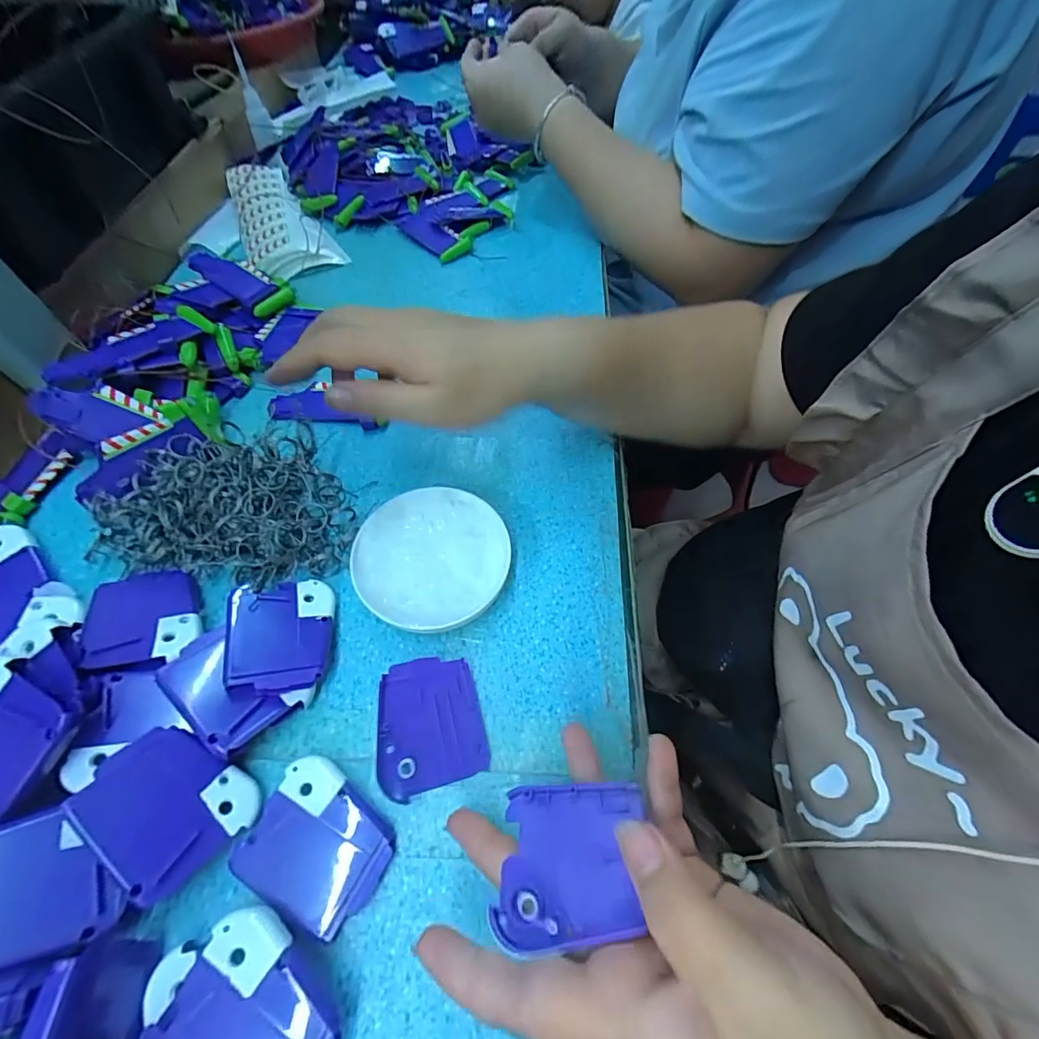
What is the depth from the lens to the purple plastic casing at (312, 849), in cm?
21.2
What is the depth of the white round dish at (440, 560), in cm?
28.6
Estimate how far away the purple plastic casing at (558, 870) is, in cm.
18.3
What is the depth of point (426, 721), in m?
0.234
